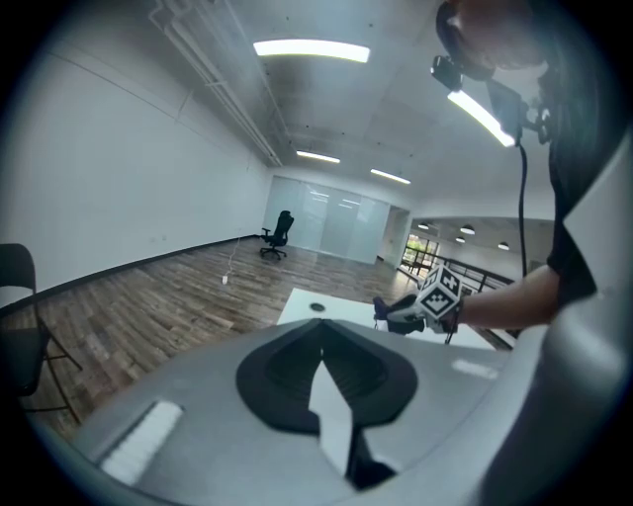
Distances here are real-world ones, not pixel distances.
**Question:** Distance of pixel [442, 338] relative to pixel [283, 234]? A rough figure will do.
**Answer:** roughly 316 centimetres

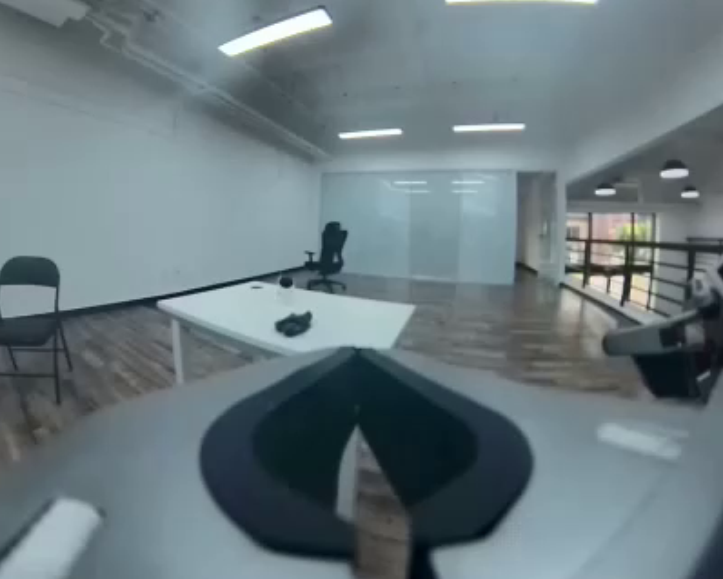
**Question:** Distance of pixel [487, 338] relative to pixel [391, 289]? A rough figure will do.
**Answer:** roughly 220 centimetres

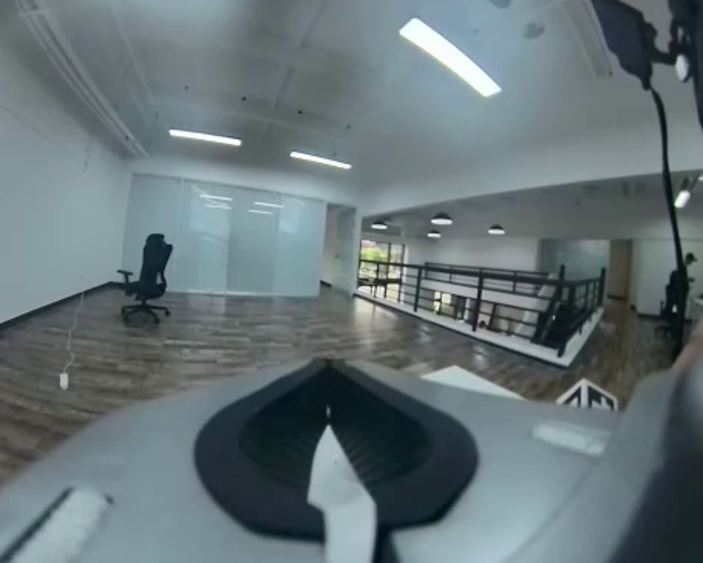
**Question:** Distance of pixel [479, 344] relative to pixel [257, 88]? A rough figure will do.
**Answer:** roughly 505 centimetres

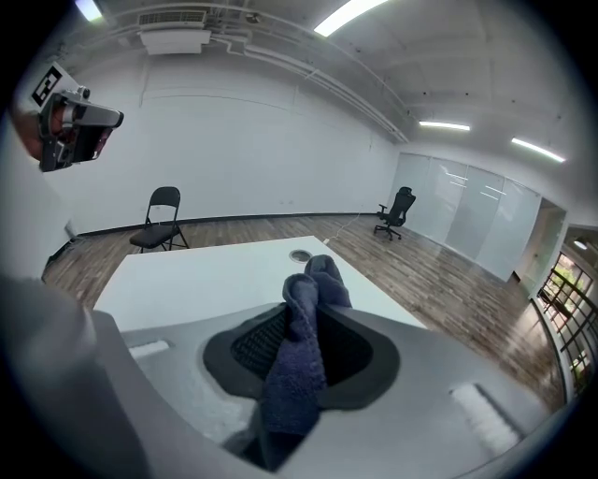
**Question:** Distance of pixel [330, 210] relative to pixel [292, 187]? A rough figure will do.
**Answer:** roughly 117 centimetres

